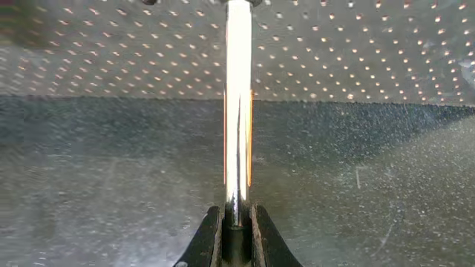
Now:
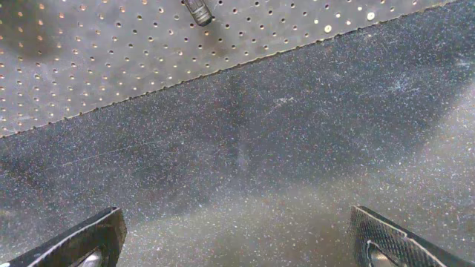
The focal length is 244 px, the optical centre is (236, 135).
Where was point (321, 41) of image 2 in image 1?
[304, 101]
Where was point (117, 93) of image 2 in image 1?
[107, 91]
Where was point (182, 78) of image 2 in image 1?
[173, 96]
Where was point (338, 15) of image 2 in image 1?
[325, 89]
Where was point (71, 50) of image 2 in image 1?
[66, 49]
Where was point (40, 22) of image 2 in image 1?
[37, 21]
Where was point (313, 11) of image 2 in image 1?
[306, 82]
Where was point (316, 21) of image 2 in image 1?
[305, 89]
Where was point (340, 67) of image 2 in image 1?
[308, 141]
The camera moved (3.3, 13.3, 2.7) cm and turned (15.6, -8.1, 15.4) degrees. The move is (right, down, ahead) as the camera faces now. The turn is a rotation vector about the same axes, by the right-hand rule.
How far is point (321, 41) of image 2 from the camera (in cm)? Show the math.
Match in image 1: (304, 101)
Lens distortion: small
With the camera's turn undone = (304, 101) rotated by (-15.6, 8.1, -15.4) degrees = (339, 145)
Disparity in y = 145 − 41 = 104 px
Pixels from centre = 145 − 135 = 10 px
Depth = (focal length × move down − pixels from centre × move ahead) ÷ disparity = (244 × 13.3 − 10 × 2.7) ÷ 104 = (3245.2 − 27) ÷ 104 = 3218.2 ÷ 104 = 30.9 cm
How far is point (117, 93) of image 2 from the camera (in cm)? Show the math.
Match in image 1: (107, 91)
Lens distortion: small
With the camera's turn undone = (107, 91) rotated by (-15.6, 8.1, -15.4) degrees = (150, 187)
Disparity in y = 187 − 93 = 94 px
Pixels from centre = 187 − 135 = 52 px
Depth = (focal length × move down − pixels from centre × move ahead) ÷ disparity = (244 × 13.3 − 52 × 2.7) ÷ 94 = (3245.2 − 140.4) ÷ 94 = 3104.8 ÷ 94 = 33.0 cm
